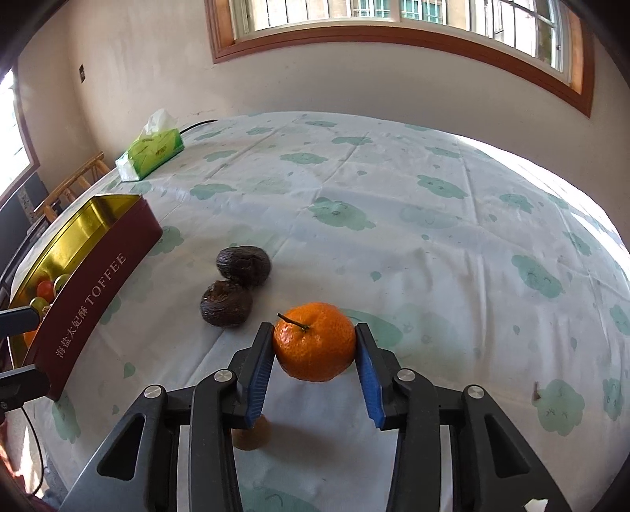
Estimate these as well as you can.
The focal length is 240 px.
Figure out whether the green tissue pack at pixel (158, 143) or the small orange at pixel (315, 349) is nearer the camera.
small orange
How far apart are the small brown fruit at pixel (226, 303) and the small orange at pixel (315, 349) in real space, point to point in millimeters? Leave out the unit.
73
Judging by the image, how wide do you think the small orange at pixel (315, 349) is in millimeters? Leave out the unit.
36
